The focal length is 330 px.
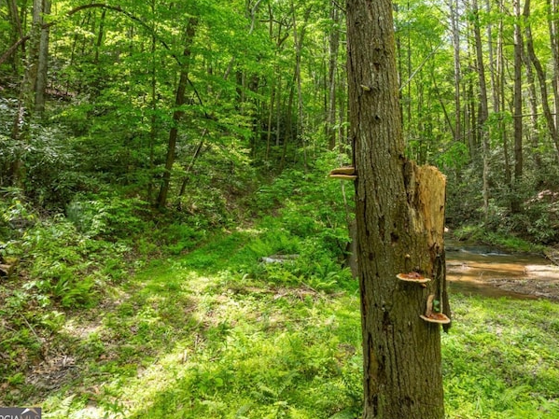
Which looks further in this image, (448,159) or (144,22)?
(144,22)

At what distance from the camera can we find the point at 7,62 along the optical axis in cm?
1488

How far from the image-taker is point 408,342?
2.07 meters

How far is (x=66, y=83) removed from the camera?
49.7ft

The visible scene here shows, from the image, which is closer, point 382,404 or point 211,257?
point 382,404

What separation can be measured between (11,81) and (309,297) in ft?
50.3

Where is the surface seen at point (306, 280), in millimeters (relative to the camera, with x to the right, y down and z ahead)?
(547, 1443, 6675)

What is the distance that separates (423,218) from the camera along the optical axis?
2110 mm

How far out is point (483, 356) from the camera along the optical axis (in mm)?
4185

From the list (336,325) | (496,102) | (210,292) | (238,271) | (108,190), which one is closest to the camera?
(336,325)

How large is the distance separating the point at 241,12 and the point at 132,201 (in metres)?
10.6

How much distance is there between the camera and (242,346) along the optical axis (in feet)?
13.2

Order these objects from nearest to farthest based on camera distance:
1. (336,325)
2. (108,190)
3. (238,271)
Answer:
1. (336,325)
2. (238,271)
3. (108,190)

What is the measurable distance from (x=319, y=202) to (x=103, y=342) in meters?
5.99

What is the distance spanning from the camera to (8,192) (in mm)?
6648

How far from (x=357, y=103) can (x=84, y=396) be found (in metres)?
3.84

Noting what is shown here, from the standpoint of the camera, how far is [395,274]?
2.06 m

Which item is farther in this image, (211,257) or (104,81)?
(104,81)

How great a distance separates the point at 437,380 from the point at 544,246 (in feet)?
44.9

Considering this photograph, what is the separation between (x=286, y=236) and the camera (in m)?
9.10

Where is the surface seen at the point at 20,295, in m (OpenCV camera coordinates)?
(-3.51, 1.16, 4.37)

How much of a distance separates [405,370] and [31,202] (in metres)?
8.13

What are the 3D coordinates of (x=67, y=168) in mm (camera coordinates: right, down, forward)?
(-5662, -1096, 8623)
